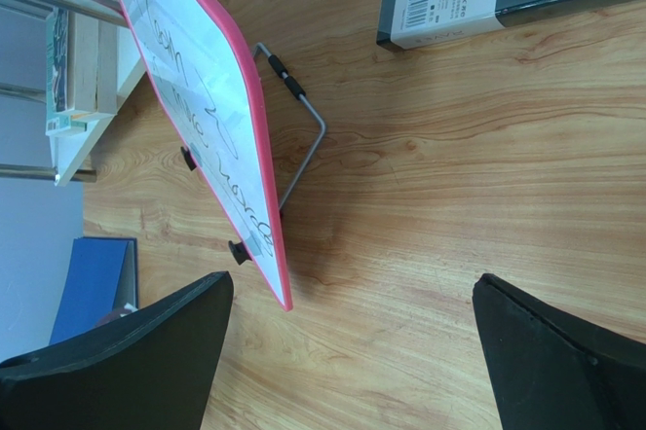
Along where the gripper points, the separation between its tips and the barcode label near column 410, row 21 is 22 cm.
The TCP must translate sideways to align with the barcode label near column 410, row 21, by 4 cm right.
